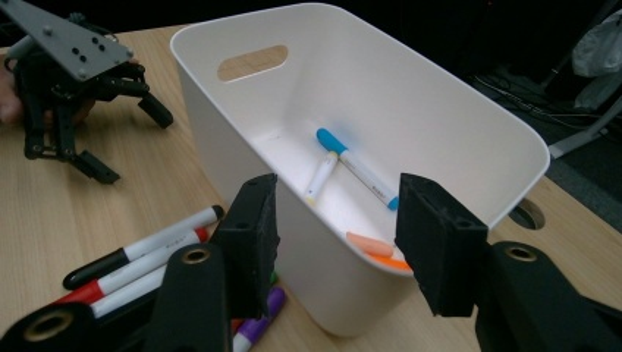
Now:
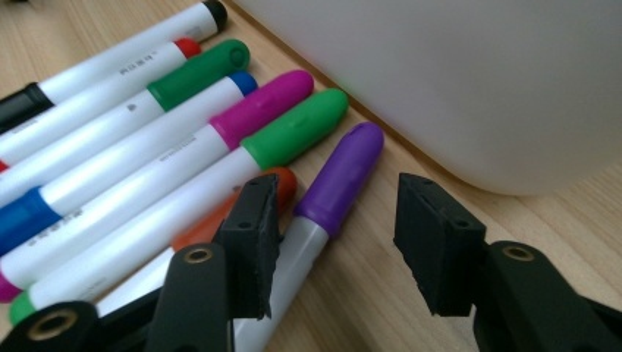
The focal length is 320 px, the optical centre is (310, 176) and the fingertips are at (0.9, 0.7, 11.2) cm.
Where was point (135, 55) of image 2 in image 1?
[174, 237]
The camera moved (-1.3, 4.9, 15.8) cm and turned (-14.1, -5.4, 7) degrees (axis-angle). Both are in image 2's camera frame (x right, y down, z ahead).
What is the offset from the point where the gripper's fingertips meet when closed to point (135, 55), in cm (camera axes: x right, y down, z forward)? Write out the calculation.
Same point in image 1: (174, 237)
Lens distortion: small
With the camera's turn undone = (174, 237) rotated by (14.1, 5.4, -7) degrees = (214, 170)
Disparity in y = 170 - 55 = 115 px
Pixels from centre = 170 - 176 = -6 px
Depth = (focal length × move down - pixels from centre × move ahead) / disparity = (320 × 4.9 - (-6) × 15.8) / 115 = (1568 - (-94.8)) / 115 = 1662.8 / 115 = 14.5 cm
Right of the camera = (x - centre x) × depth / focal length = (135 - 310) × 14.5 / 320 = -7.9 cm
Down from the camera = (y - centre y) × depth / focal length = (55 - 176) × 14.5 / 320 = -5.5 cm
From the fingertips = (right, down, depth) - fingertips = (-7.9, -5.5, 14.5) - (0.9, 0.7, 11.2) = (-8.8, -6.2, 3.3) cm
Between the fingers? no
